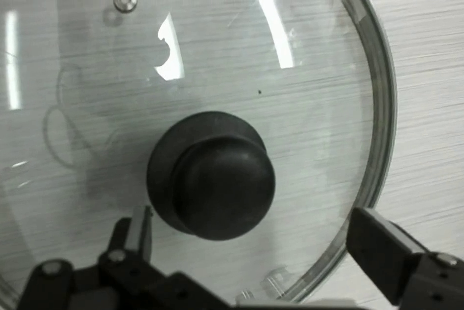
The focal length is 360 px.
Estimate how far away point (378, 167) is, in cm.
22.5
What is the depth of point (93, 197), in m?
0.203
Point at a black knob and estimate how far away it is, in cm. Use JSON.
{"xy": [211, 179], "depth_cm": 14.3}
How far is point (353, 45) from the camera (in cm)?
21.2
